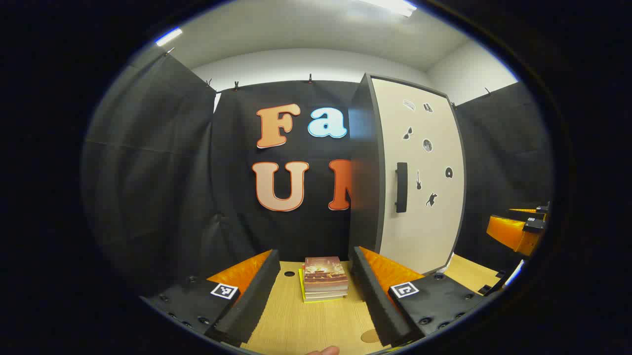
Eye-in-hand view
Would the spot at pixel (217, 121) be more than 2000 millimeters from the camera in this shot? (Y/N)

N.

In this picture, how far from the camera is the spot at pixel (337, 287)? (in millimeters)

456 millimeters.

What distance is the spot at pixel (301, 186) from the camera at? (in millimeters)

868 millimeters.

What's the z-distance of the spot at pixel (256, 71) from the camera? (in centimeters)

92.0 centimeters.

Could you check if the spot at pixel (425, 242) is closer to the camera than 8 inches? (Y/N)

N.

